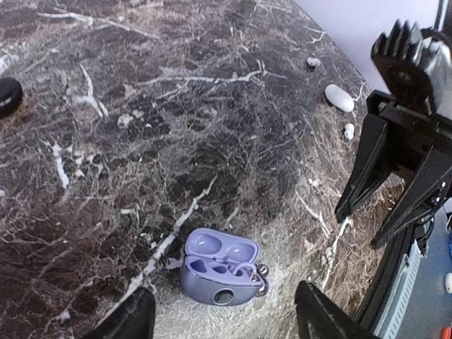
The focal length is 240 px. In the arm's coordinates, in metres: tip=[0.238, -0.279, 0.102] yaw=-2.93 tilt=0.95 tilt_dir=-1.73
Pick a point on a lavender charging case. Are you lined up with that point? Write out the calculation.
Lavender charging case: at (207, 282)
Spot straight below the gripper: (170, 289)
Gap right in the image ≈ 0.017 m
Gap up in the image ≈ 0.007 m
Image right, in the arm's axes = (cos(yaw), sin(yaw)) = (cos(-2.93), sin(-2.93)) = (-0.978, -0.210)
Image up, in the arm's axes = (-sin(yaw), cos(yaw)) = (0.210, -0.978)
Move = gap right × image right + gap up × image up = 0.017 × (-0.978, -0.210) + 0.007 × (0.210, -0.978) = (-0.015, -0.010) m
New position = tip + move = (0.238, -0.279) + (-0.015, -0.010) = (0.223, -0.289) m
Distance to move = √((-0.015)² + (-0.010)²) = 0.018 m
Lined up (within 0.02 m)? 0.018 < 0.02, so yes
